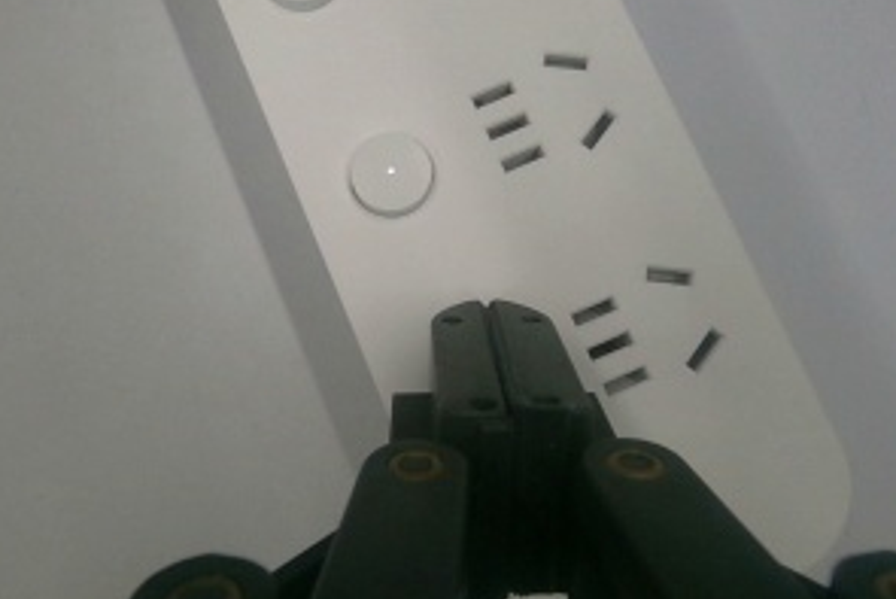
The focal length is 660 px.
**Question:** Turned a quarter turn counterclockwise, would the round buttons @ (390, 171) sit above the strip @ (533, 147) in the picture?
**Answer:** No

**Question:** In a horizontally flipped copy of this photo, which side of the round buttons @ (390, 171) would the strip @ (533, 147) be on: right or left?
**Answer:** Left

